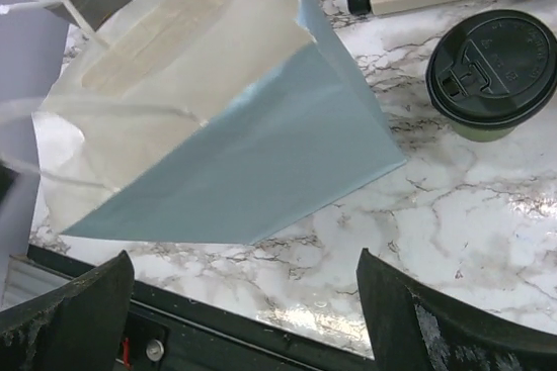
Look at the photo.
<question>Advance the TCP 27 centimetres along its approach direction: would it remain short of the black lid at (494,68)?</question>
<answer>No</answer>
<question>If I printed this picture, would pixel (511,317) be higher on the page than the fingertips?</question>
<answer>No</answer>
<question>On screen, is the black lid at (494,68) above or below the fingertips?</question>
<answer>Above</answer>
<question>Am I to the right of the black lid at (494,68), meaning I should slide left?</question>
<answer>No</answer>
